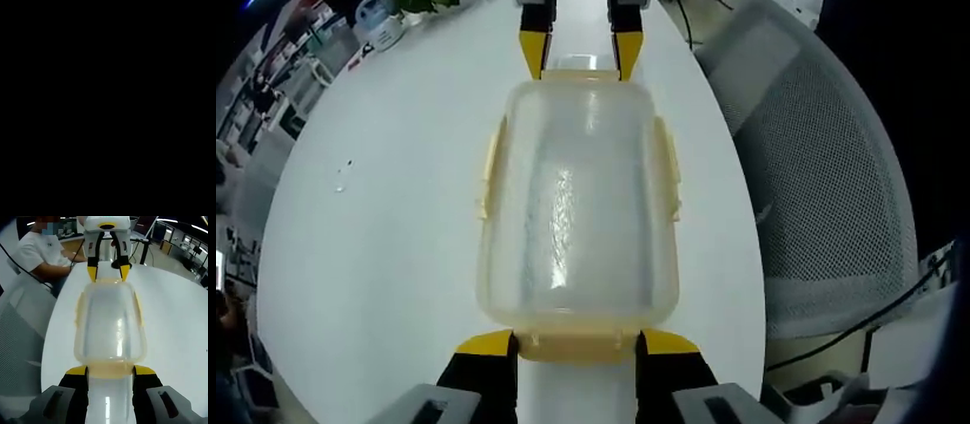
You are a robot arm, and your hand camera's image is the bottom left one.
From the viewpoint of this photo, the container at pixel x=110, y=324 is 19 centimetres away.
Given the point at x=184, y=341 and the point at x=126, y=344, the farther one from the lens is the point at x=184, y=341.
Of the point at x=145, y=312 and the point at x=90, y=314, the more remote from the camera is the point at x=145, y=312.
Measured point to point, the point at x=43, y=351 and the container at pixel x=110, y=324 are 19 centimetres apart.
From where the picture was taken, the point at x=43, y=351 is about 20 centimetres away.
